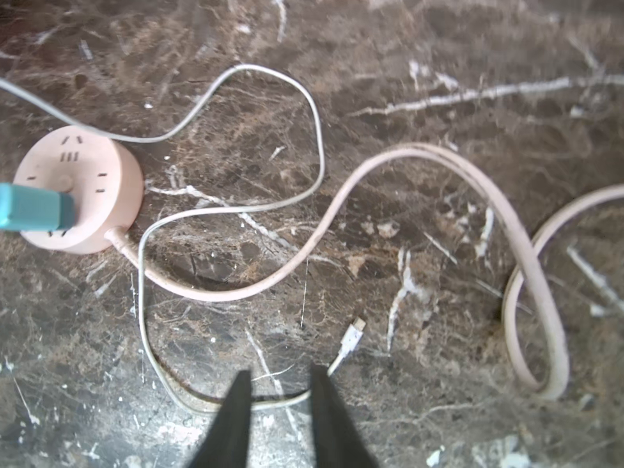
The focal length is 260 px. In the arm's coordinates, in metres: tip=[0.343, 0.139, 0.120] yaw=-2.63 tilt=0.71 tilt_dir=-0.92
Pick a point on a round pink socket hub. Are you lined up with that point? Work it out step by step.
Round pink socket hub: pixel (77, 163)
Spot straight below the gripper: (298, 340)
Offset right in the image ≈ -0.181 m
Offset up in the image ≈ 0.128 m
Image right, in the arm's axes = (cos(yaw), sin(yaw)) = (cos(-2.63), sin(-2.63)) = (-0.872, -0.490)
Image up, in the arm's axes = (-sin(yaw), cos(yaw)) = (0.490, -0.872)
Move = offset right · image right + offset up · image up = -0.181 · (-0.872, -0.490) + 0.128 · (0.490, -0.872) = (0.221, -0.023) m
New position = tip + move = (0.343, 0.139) + (0.221, -0.023) = (0.564, 0.116) m
Length of the move = √(0.221² + (-0.023)²) = 0.222 m
Lined up (within 0.02 m)? 0.222 ≥ 0.02, so no
